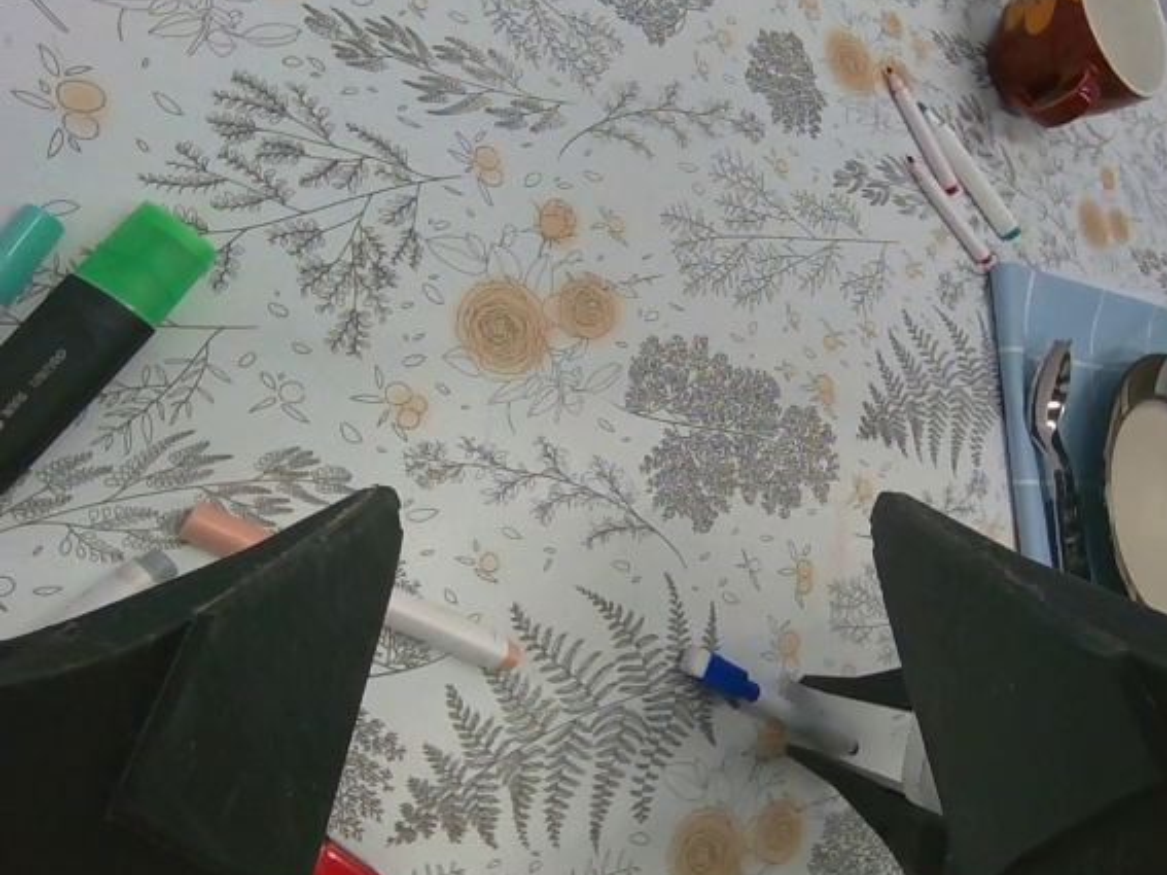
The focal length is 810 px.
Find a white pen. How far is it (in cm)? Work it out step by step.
Position in the image: (991, 202)
Endpoints: (920, 103), (1014, 238)
Span in the image = √((1014 − 920)² + (238 − 103)²) = 165 px
Physical span ≈ 10.9 cm
Depth = focal length × physical span / span in the image = 810 × 10.9 / 165 = 53.5 cm
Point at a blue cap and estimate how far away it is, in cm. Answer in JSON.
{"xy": [33, 229], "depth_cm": 23.7}
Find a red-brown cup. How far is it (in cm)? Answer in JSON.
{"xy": [1077, 48], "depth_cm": 48.2}
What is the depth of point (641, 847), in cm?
32.3
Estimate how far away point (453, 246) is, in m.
0.318
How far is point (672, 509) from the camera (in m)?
0.356
